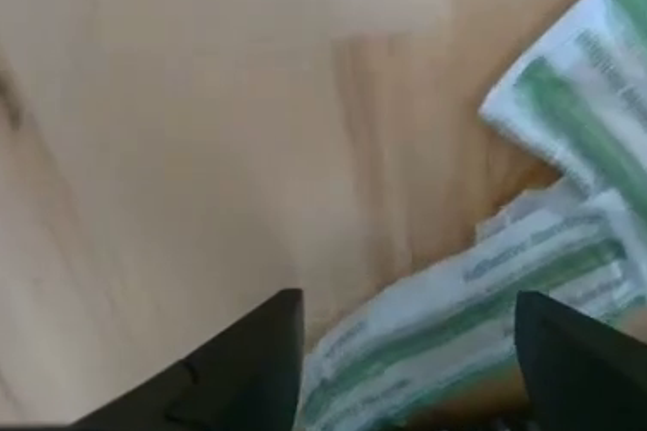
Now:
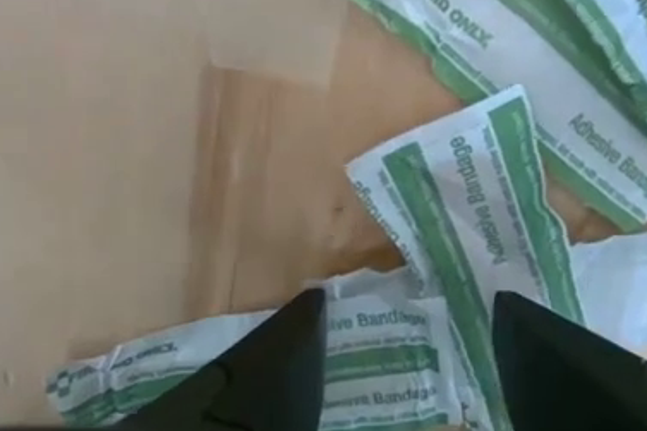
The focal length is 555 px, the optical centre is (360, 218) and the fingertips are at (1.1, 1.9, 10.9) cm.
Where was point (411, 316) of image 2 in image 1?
[585, 217]
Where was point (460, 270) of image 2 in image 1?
[623, 160]
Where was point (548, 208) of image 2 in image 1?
out of view
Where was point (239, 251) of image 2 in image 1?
[408, 209]
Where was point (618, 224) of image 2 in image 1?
out of view
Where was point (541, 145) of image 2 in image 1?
out of view
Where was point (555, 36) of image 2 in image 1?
out of view
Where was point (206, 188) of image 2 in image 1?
[363, 157]
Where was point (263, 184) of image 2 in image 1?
[413, 136]
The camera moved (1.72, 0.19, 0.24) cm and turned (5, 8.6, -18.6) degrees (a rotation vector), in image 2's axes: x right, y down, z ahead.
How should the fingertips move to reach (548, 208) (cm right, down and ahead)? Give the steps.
Match in image 1: out of view, so can't triangulate
Depth: about 11.2 cm
Right of the camera = (x - centre x) * depth / focal length = (548 - 360) * 11.2 / 555 = 3.8 cm
Down from the camera = (y - centre y) * depth / focal length = (208 - 218) * 11.2 / 555 = -0.2 cm
From the fingertips = (right, down, depth) - fingertips = (3.8, -0.2, 11.2) - (1.1, 1.9, 10.9) = (2.7, -2.1, 0.3) cm
Between the fingers? no
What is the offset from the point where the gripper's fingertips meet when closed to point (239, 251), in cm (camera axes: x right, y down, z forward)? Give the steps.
Match in image 1: (408, 209)
Lens distortion: small
With the camera's turn undone = (408, 209) rotated by (-5, -8.6, 18.6) degrees = (318, 259)
Parallax in x = 318 - 239 = 79 px
Pixels from centre = 318 - 360 = -42 px
Depth = (focal length * move right - pixels from centre * move ahead) / parallax = (555 * 1.72 - (-42) * 0.24) / 79 = (954.6 - (-10.08)) / 79 = 964.68 / 79 = 12.2 cm
Right of the camera = (x - centre x) * depth / focal length = (239 - 360) * 12.2 / 555 = -2.7 cm
Down from the camera = (y - centre y) * depth / focal length = (251 - 218) * 12.2 / 555 = 0.7 cm
From the fingertips = (right, down, depth) - fingertips = (-2.7, 0.7, 12.2) - (1.1, 1.9, 10.9) = (-3.8, -1.2, 1.3) cm
Between the fingers? no
